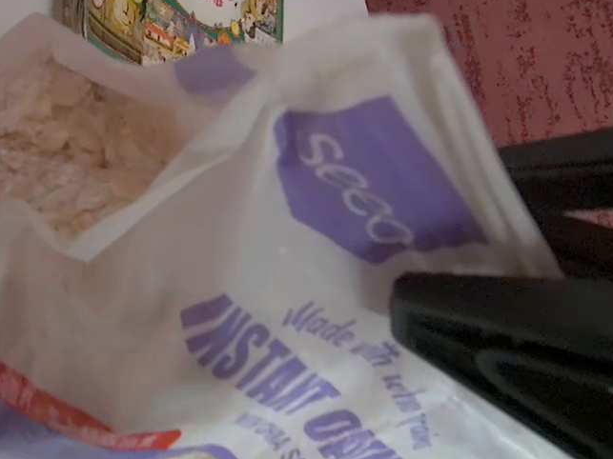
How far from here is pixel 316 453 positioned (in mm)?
131

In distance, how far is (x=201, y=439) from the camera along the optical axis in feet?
0.396

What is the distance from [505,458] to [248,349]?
0.056m

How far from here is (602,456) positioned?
0.117 metres

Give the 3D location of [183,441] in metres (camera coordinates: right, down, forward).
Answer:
(-0.023, 0.036, 0.119)

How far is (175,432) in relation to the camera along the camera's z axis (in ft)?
0.380

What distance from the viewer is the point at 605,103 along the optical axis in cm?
61.0

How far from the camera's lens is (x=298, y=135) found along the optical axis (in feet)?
0.322

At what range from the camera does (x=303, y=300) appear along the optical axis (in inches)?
4.33

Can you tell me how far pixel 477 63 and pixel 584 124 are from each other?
98 mm

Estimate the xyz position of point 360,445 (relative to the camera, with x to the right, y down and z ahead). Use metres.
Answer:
(0.008, 0.037, 0.132)

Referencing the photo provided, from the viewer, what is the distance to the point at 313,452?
0.131 meters

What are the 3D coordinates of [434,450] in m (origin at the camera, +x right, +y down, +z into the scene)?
(0.022, 0.038, 0.135)

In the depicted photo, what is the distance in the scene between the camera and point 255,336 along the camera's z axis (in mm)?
110
